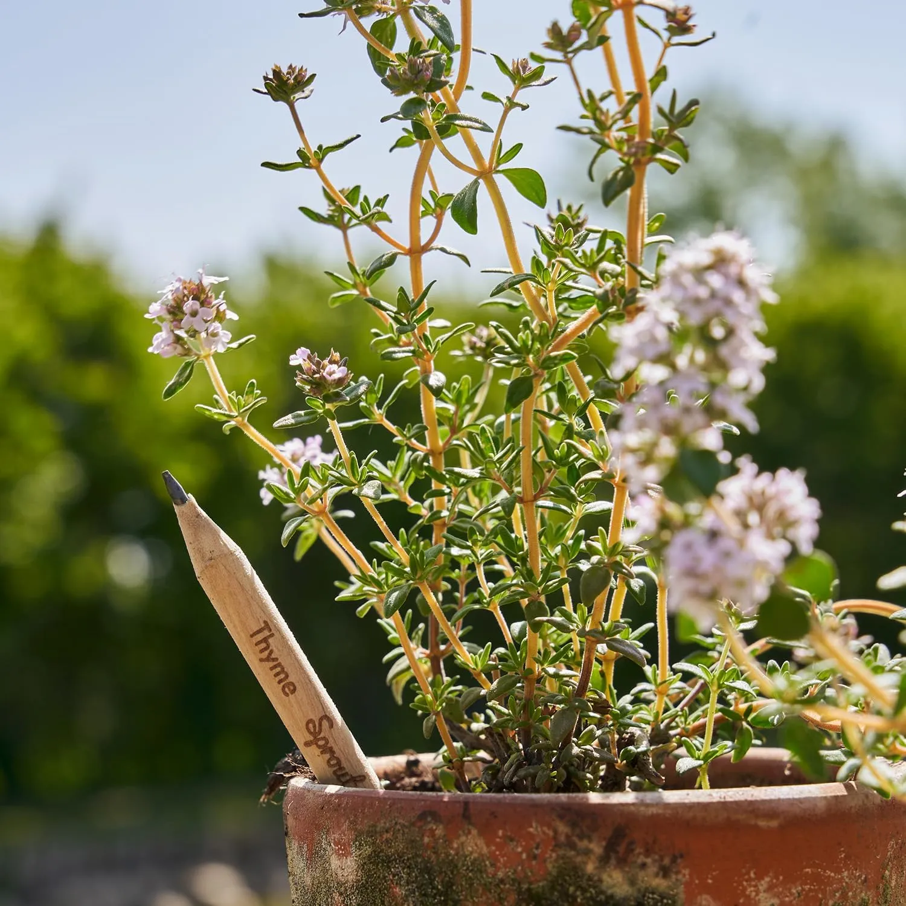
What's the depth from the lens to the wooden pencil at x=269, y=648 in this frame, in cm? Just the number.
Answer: 23.2
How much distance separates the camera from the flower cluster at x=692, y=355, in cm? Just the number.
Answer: 17.2
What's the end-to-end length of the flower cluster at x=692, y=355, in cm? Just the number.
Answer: 2.9
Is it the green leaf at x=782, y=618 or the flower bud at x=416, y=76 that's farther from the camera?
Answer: flower bud
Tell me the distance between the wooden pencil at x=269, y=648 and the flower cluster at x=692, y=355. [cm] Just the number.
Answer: 8.8
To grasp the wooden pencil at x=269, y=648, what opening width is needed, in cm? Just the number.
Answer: 0.7
